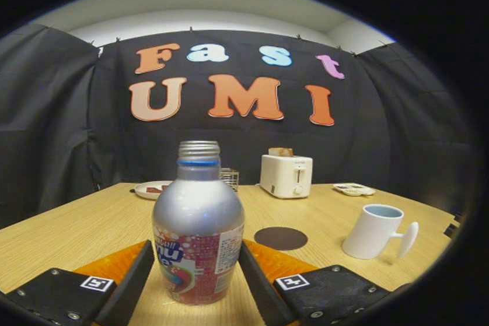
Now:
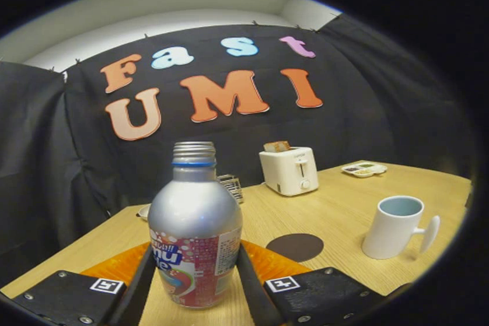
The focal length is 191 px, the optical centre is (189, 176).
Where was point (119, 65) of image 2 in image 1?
[157, 50]
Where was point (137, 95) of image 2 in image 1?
[164, 81]
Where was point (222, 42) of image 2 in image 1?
[261, 48]
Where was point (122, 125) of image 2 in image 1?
[140, 105]
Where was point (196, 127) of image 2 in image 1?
[210, 120]
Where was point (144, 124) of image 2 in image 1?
[162, 108]
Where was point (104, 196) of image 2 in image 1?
[100, 169]
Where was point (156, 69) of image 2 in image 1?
[190, 60]
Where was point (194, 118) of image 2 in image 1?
[211, 112]
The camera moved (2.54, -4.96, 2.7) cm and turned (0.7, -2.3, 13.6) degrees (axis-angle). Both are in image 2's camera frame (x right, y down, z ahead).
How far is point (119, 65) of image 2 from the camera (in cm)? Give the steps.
Match in image 1: (157, 50)
Lens distortion: too large to triangulate
Depth: about 78.3 cm
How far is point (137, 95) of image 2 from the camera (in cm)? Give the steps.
Match in image 1: (164, 81)
Lens distortion: too large to triangulate
Depth: about 80.4 cm
